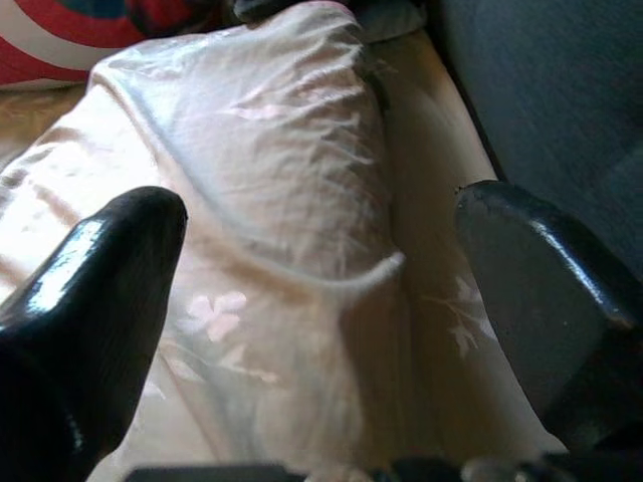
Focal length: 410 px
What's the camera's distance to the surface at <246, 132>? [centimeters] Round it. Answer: ~35 centimeters
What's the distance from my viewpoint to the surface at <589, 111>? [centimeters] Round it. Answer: ~26 centimeters
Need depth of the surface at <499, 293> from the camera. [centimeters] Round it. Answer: ~8 centimeters
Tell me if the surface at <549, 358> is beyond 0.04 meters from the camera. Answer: yes
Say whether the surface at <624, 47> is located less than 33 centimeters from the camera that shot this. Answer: yes
